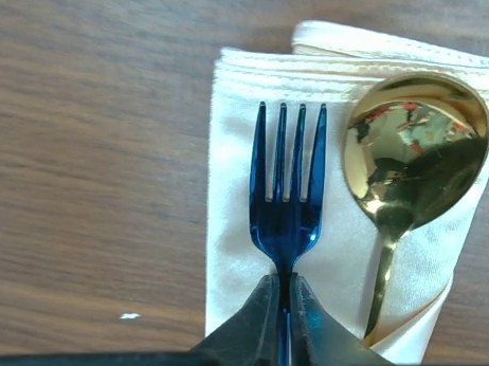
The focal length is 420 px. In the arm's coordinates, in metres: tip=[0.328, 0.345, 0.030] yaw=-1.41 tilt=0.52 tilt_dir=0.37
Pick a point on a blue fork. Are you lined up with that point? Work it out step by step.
Blue fork: at (284, 223)
Spot straight below the gripper: (285, 285)
Error right in the picture ≈ 0.000 m
Error up in the picture ≈ 0.026 m
Picture right, in the arm's axes = (cos(yaw), sin(yaw)) = (cos(-1.41), sin(-1.41)) = (0.160, -0.987)
Picture up, in the arm's axes = (-sin(yaw), cos(yaw)) = (0.987, 0.160)
Move = error right * picture right + error up * picture up = 0.000 * (0.160, -0.987) + 0.026 * (0.987, 0.160) = (0.026, 0.004) m
Target = tip + move = (0.328, 0.345) + (0.026, 0.004) = (0.354, 0.349) m
Length of the move = sqrt(0.026^2 + 0.004^2) = 0.026 m
Lined up (within 0.02 m)? 0.026 >= 0.02, so no
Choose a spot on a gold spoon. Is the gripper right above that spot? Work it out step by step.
Gold spoon: at (420, 128)
Spot straight below the gripper: (285, 285)
Error right in the picture ≈ 0.039 m
Error up in the picture ≈ 0.057 m
Picture right, in the arm's axes = (cos(yaw), sin(yaw)) = (cos(-1.41), sin(-1.41)) = (0.160, -0.987)
Picture up, in the arm's axes = (-sin(yaw), cos(yaw)) = (0.987, 0.160)
Move = error right * picture right + error up * picture up = 0.039 * (0.160, -0.987) + 0.057 * (0.987, 0.160) = (0.062, -0.029) m
Target = tip + move = (0.328, 0.345) + (0.062, -0.029) = (0.390, 0.316) m
Length of the move = sqrt(0.062^2 + (-0.029)^2) = 0.068 m
Lined up (within 0.02 m)? 0.068 >= 0.02, so no
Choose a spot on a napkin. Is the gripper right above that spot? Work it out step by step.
Napkin: at (336, 61)
Spot straight below the gripper: (285, 285)
Error right in the picture ≈ 0.015 m
Error up in the picture ≈ 0.075 m
Picture right, in the arm's axes = (cos(yaw), sin(yaw)) = (cos(-1.41), sin(-1.41)) = (0.160, -0.987)
Picture up, in the arm's axes = (-sin(yaw), cos(yaw)) = (0.987, 0.160)
Move = error right * picture right + error up * picture up = 0.015 * (0.160, -0.987) + 0.075 * (0.987, 0.160) = (0.076, -0.003) m
Target = tip + move = (0.328, 0.345) + (0.076, -0.003) = (0.404, 0.342) m
Length of the move = sqrt(0.076^2 + (-0.003)^2) = 0.076 m
Lined up (within 0.02 m)? 0.076 >= 0.02, so no
